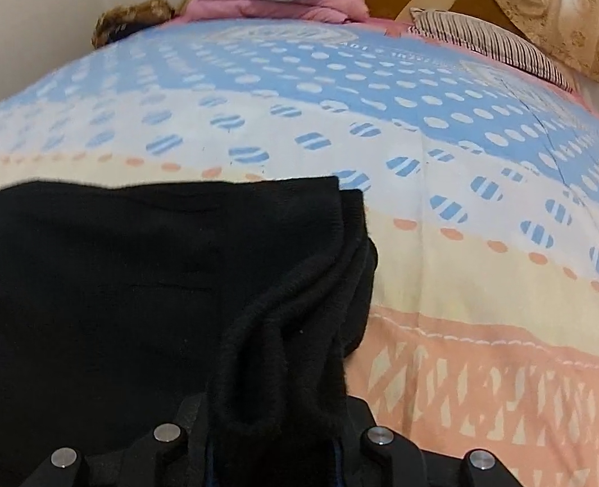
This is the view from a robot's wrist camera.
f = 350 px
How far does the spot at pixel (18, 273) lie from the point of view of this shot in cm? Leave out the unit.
12.7
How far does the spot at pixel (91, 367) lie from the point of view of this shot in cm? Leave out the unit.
10.9
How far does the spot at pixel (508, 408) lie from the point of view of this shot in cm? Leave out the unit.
11.9
